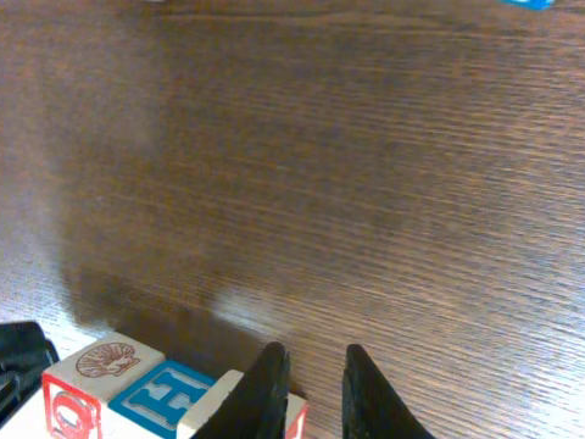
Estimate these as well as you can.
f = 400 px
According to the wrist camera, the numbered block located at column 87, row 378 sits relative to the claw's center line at 3.9 cm down.
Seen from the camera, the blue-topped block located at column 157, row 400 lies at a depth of 13.7 cm.
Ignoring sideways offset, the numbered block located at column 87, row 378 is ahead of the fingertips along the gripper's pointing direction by 3.1 cm.
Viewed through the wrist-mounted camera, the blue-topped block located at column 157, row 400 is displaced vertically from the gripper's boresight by 4.4 cm down.
